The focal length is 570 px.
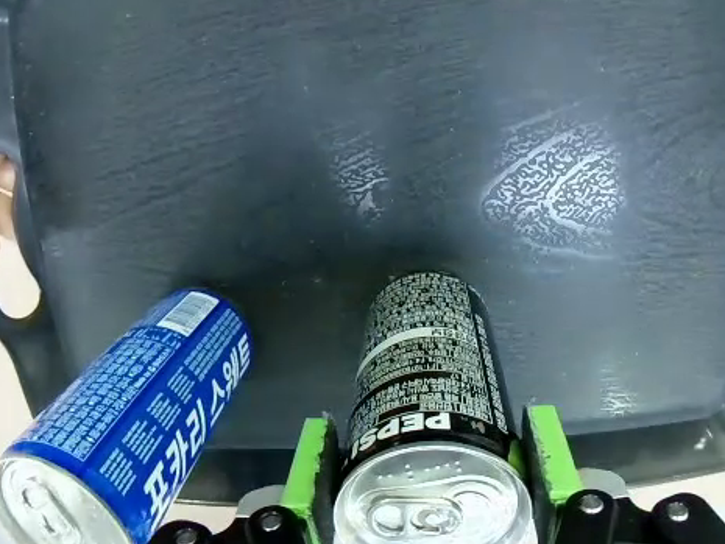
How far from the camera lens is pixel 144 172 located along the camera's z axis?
0.252 m

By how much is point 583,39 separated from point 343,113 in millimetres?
110

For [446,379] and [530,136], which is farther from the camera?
[530,136]

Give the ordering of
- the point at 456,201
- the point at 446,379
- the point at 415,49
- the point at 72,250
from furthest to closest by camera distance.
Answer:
the point at 72,250 → the point at 456,201 → the point at 415,49 → the point at 446,379

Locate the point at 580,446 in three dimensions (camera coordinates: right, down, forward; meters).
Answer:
(0.115, 0.092, 0.274)

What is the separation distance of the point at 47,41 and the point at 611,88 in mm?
265

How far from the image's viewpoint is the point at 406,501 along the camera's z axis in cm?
12.4

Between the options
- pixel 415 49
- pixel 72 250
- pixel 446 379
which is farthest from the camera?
pixel 72 250

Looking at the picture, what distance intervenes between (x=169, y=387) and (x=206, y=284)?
0.257 ft

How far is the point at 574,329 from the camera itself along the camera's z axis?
262 millimetres

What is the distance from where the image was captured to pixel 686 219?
9.39 inches

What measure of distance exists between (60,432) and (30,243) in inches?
6.04

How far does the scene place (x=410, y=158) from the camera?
241 mm

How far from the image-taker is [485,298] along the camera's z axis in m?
0.260

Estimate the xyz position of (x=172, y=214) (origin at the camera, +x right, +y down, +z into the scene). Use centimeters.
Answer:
(-9.0, -2.8, 25.8)

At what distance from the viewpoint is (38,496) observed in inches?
5.68

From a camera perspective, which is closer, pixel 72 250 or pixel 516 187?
pixel 516 187

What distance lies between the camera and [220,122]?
0.242 meters

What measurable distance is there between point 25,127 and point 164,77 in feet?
0.275

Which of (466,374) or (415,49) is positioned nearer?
(466,374)

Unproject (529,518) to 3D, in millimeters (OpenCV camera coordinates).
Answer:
(39, 59, 122)

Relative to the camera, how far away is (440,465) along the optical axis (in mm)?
121

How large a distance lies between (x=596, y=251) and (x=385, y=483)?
17.2cm
